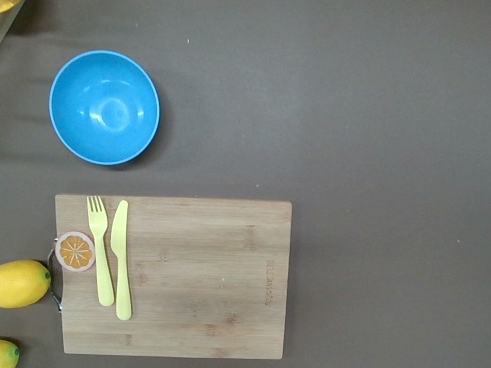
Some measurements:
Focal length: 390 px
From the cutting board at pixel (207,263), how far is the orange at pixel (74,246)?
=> 187 mm
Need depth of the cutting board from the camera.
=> 553 mm
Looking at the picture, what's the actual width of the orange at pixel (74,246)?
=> 55 mm
